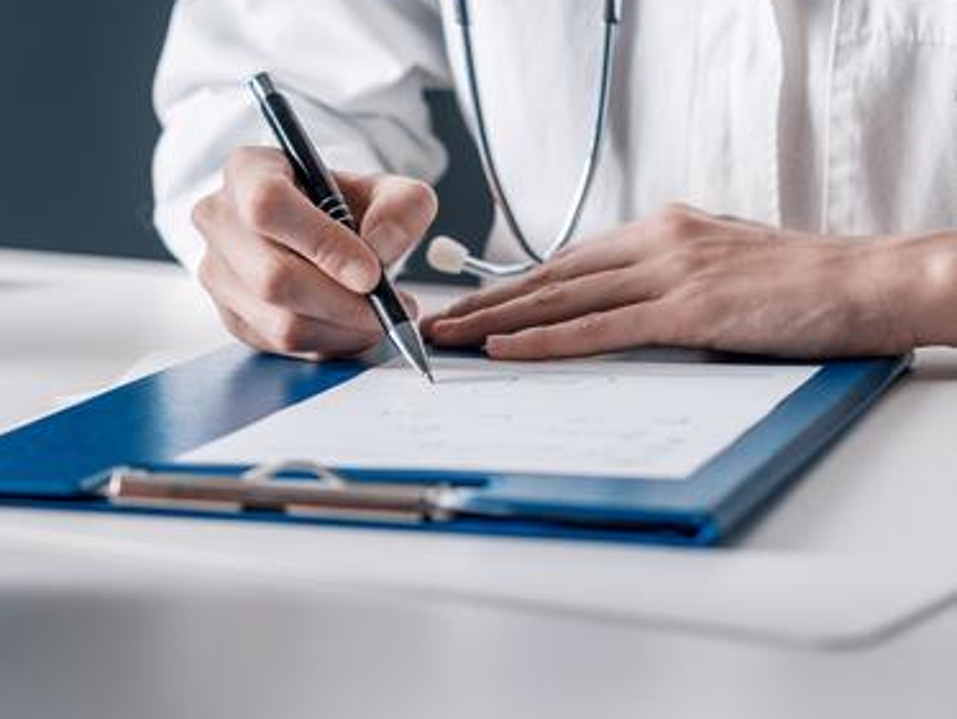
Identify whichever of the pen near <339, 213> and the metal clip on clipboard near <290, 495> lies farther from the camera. pen
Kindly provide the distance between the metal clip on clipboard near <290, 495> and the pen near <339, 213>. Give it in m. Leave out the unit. 0.29
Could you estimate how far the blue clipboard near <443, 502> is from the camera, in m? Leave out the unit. 1.16
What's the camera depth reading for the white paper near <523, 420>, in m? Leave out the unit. 1.27
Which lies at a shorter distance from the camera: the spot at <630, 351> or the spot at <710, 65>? spot at <630, 351>
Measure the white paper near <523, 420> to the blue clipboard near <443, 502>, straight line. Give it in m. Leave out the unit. 0.11
